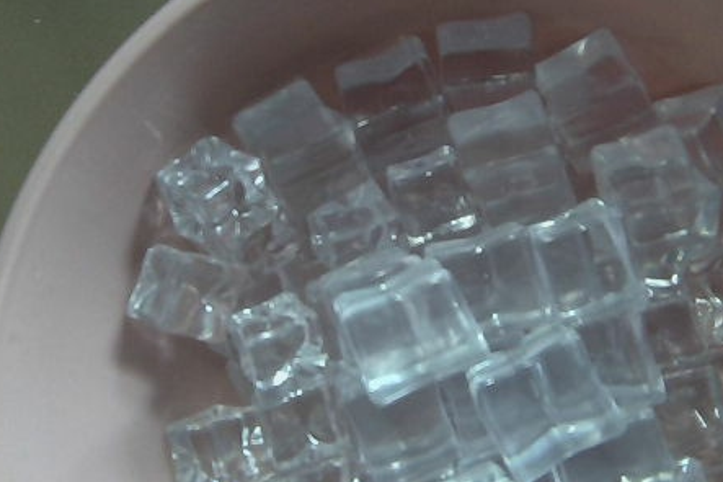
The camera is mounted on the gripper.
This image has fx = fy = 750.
The breadth of the ice seen at x=545, y=376 is about 2.7cm.
